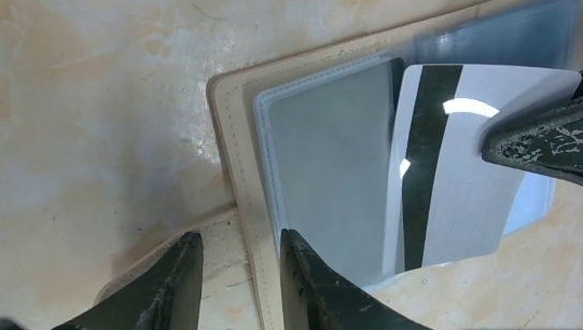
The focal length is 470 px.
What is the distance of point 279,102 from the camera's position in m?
0.149

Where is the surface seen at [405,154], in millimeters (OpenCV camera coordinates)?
(41, -4, 175)

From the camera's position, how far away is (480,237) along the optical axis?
20.1cm

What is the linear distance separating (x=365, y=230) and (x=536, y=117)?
0.068 meters

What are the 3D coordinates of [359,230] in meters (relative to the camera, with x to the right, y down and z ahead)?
(0.025, 0.025, 0.179)

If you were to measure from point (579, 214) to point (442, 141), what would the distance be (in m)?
0.132

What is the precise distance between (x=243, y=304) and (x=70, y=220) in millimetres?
71

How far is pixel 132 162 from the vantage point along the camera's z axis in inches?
5.18

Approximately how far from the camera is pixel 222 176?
148 millimetres

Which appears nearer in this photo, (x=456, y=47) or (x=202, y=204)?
(x=202, y=204)

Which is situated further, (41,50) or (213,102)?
(213,102)

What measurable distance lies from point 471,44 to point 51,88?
0.474 feet

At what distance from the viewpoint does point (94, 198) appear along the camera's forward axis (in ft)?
0.424

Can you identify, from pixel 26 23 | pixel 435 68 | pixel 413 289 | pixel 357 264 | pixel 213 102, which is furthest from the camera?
pixel 413 289

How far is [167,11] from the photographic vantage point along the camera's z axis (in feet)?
0.407

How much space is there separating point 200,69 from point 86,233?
0.193 ft

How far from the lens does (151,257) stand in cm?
14.2

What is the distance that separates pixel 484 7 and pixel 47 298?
17.9 centimetres

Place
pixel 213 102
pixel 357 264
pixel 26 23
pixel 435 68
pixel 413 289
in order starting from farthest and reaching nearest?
pixel 413 289, pixel 357 264, pixel 435 68, pixel 213 102, pixel 26 23

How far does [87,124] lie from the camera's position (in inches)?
4.81

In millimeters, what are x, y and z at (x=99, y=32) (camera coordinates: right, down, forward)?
(-50, -34, 117)

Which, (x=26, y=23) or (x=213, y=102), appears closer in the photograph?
(x=26, y=23)

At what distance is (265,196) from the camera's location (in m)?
0.157
